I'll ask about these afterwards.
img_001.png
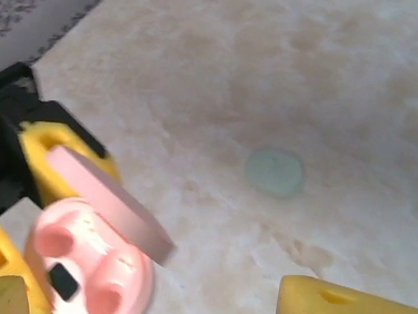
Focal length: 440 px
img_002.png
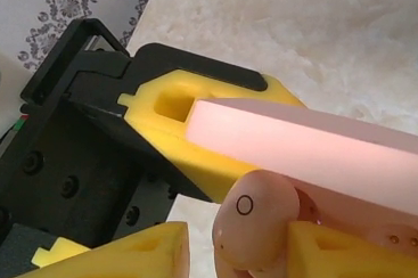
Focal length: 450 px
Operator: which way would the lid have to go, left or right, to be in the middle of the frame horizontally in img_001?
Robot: right
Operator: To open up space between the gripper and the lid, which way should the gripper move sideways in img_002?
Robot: left
